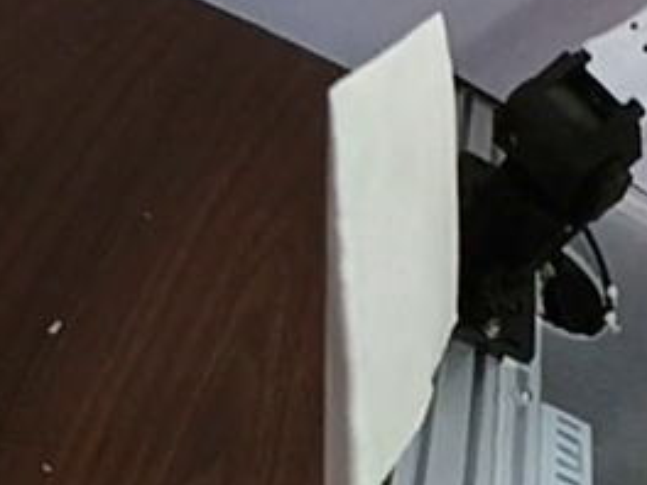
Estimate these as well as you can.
> closer to camera: point <542, 60> or point <530, 351>?
A. point <530, 351>
B. point <542, 60>
A
> closer to camera: point <3, 378> or point <582, 79>?
A. point <582, 79>
B. point <3, 378>
B
> closer to camera: point <94, 329> or point <550, 429>?
A. point <94, 329>
B. point <550, 429>
A
> Give me the range from the camera to point <268, 383>.
A. 79 centimeters
B. 42 centimeters
B
> If I drew a straight line from point <530, 351> to point <3, 378>, how long would it be?
A. 32 centimeters
B. 18 centimeters
C. 10 centimeters
A
